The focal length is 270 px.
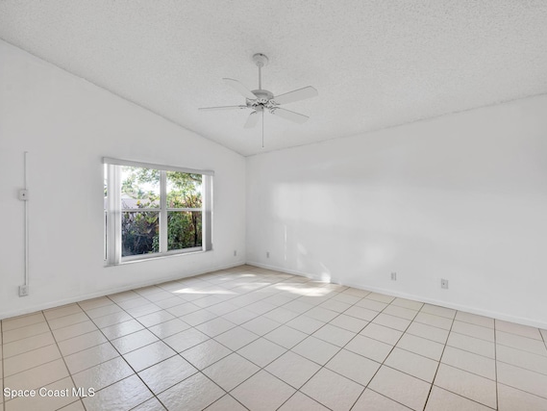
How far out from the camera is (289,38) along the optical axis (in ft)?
8.06

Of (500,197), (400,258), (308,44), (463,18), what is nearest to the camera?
(463,18)

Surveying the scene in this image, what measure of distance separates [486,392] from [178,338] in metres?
2.60

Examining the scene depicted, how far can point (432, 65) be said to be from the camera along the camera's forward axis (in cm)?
260

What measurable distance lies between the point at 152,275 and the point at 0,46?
346 centimetres

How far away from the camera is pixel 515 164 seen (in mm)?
3031

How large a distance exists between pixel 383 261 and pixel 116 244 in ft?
13.2

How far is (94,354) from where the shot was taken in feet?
7.72

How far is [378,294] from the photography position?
4.01 m

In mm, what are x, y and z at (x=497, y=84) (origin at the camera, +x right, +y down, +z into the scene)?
(2334, -1262, 2786)

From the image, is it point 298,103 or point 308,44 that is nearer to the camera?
point 308,44

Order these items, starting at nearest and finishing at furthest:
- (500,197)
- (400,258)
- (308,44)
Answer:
1. (308,44)
2. (500,197)
3. (400,258)

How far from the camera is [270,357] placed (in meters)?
2.34

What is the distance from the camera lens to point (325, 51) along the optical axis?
256 centimetres

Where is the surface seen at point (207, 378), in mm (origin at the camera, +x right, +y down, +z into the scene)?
(-512, 1335, 2050)

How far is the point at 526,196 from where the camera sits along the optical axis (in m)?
2.97

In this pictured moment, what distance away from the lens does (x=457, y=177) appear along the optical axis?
3.38 m

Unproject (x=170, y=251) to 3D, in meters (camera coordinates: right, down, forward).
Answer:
(-1.87, 0.84, 4.81)

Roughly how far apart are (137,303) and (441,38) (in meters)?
4.42

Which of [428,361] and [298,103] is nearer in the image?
[428,361]

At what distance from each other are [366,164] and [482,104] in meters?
1.53

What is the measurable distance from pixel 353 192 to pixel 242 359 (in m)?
2.98

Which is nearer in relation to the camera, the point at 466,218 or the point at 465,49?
the point at 465,49
